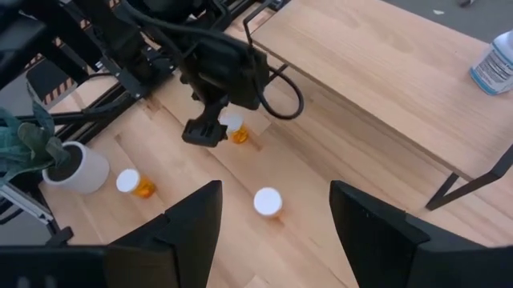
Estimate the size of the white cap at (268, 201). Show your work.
True size ≈ 4.5 cm
Edges: (258, 212), (277, 192)
Apparent size = sqrt((277 - 258)^2 + (212 - 192)^2) = 28 px
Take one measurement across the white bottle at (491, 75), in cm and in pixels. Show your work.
True size ≈ 6.5 cm
Edges: (491, 43), (491, 94)
Apparent size = 94 - 43 = 51 px
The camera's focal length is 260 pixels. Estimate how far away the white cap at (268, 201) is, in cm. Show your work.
Depth = focal length * true size / apparent size = 260 * 4.5 / 28 = 41.8 cm
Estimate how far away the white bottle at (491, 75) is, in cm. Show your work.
Depth = focal length * true size / apparent size = 260 * 6.5 / 51 = 33.1 cm
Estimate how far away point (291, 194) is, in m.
0.48
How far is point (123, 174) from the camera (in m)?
0.48
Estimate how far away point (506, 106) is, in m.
0.33
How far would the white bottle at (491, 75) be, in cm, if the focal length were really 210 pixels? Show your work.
Depth = focal length * true size / apparent size = 210 * 6.5 / 51 = 26.8 cm
